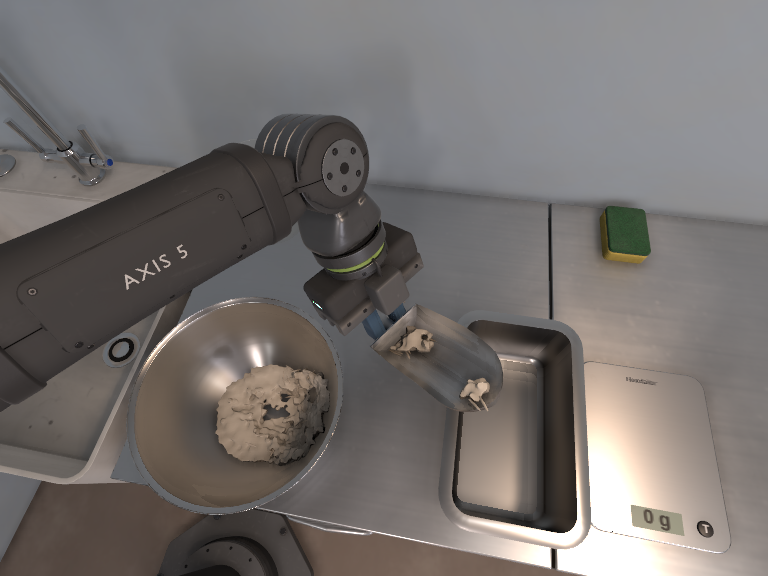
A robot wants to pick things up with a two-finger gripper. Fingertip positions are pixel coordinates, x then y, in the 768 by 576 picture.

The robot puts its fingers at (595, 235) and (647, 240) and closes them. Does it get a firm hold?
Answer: Yes

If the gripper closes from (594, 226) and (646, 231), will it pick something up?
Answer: Yes

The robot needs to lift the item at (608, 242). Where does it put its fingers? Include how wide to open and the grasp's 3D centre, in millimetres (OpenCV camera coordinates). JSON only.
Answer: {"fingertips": [[595, 252], [651, 259]], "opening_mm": 90, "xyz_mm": [405, -55, 705]}

